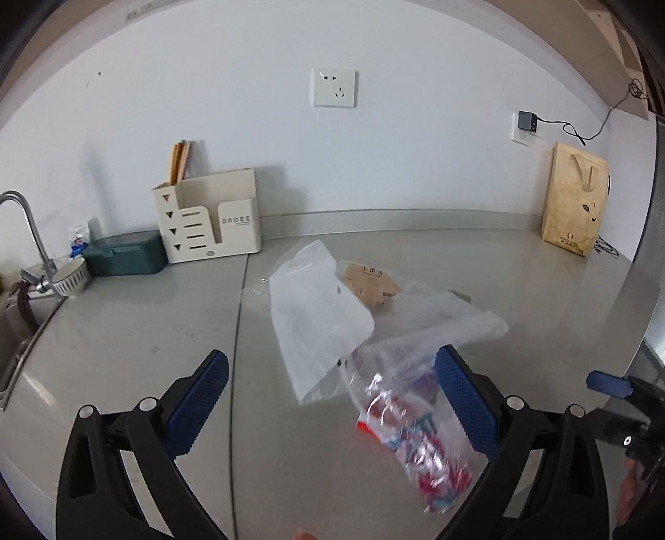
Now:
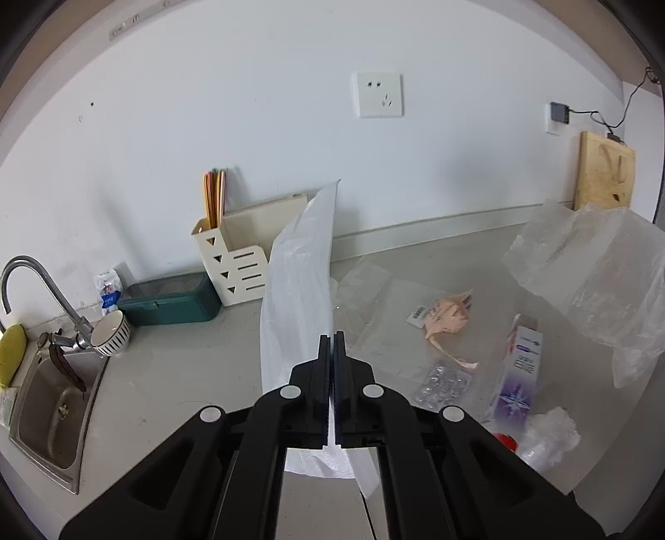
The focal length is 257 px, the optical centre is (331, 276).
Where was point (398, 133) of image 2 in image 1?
[349, 123]
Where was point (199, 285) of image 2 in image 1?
[150, 238]
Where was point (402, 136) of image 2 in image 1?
[352, 126]
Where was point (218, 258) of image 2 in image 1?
[170, 214]
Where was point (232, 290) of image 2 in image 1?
[177, 247]
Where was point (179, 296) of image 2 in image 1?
[132, 246]
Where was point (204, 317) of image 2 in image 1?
[150, 270]
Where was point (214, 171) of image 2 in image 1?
[183, 142]
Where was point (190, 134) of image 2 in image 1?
[170, 109]
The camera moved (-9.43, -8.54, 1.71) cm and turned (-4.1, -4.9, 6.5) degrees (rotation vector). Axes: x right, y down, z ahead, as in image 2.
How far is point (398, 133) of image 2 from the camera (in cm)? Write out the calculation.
Match in image 1: (349, 123)
Lens distortion: too large to triangulate
Estimated depth: about 44.0 cm
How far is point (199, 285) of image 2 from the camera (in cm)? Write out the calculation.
Match in image 1: (150, 238)
Lens distortion: too large to triangulate
Estimated depth: about 43.4 cm
